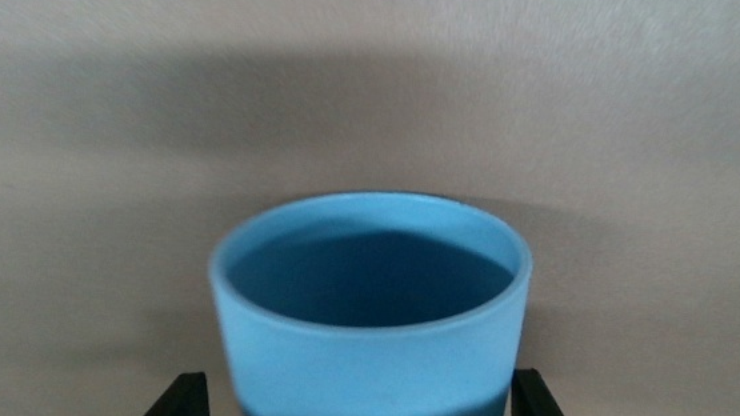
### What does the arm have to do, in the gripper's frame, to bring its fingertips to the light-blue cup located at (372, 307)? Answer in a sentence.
I'd say 3 millimeters to the right, 21 millimeters up and 12 millimeters forward.

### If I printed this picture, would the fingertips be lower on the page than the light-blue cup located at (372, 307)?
Yes.

